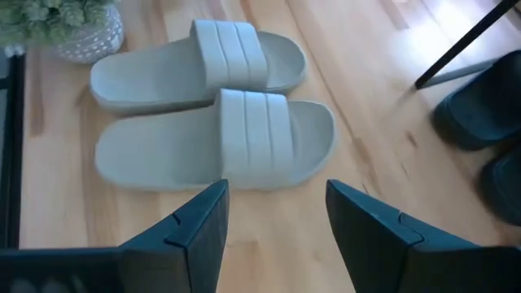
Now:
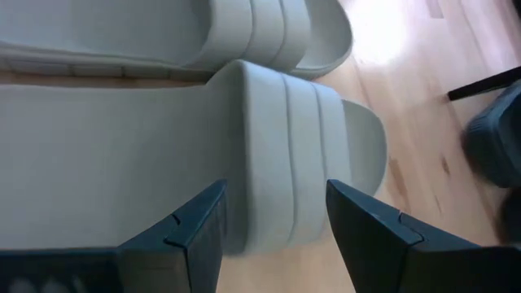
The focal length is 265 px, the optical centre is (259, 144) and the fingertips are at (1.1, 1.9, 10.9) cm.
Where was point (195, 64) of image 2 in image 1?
[206, 96]
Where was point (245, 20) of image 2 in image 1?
[223, 67]
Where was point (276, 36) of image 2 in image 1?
[243, 72]
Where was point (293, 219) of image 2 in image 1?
[247, 171]
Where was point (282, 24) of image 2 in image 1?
[246, 66]
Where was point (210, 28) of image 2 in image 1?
[206, 75]
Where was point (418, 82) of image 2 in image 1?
[380, 80]
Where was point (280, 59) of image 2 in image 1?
[253, 85]
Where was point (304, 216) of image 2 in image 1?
[254, 169]
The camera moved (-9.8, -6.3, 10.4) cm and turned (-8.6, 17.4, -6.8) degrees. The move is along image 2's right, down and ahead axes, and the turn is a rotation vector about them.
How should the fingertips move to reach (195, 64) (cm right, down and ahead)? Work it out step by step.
Match in image 1: (206, 96)
Lens distortion: small
With the camera's turn undone = (206, 96) rotated by (8.6, -17.4, 6.8) degrees = (119, 32)
Shift in x = 119 - 195 = -76 px
Pixels from centre = 119 - 259 = -140 px
Depth = (focal length * move right - pixels from centre * move ahead) / shift = (265 * (-9.8) - (-140) * 10.4) / (-76) = (-2597 - (-1456)) / (-76) = -1141 / (-76) = 15.0 cm
Right of the camera = (x - centre x) * depth / focal length = (195 - 259) * 15.0 / 265 = -3.6 cm
Down from the camera = (y - centre y) * depth / focal length = (64 - 144) * 15.0 / 265 = -4.5 cm
From the fingertips = (right, down, depth) - fingertips = (-3.6, -4.5, 15.0) - (1.1, 1.9, 10.9) = (-4.7, -6.4, 4.1) cm
Between the fingers? no
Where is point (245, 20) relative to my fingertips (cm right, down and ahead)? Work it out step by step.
Match in image 1: (223, 67)
Lens distortion: small
With the camera's turn undone = (223, 67) rotated by (8.6, -17.4, 6.8) degrees = (143, 2)
Shift in x = 143 - 245 = -102 px
Pixels from centre = 143 - 259 = -116 px
Depth = (focal length * move right - pixels from centre * move ahead) / shift = (265 * (-9.8) - (-116) * 10.4) / (-102) = (-2597 - (-1206.4)) / (-102) = -1390.6 / (-102) = 13.6 cm
Right of the camera = (x - centre x) * depth / focal length = (245 - 259) * 13.6 / 265 = -0.7 cm
Down from the camera = (y - centre y) * depth / focal length = (20 - 144) * 13.6 / 265 = -6.4 cm
From the fingertips = (right, down, depth) - fingertips = (-0.7, -6.4, 13.6) - (1.1, 1.9, 10.9) = (-1.8, -8.3, 2.7) cm
Between the fingers? no
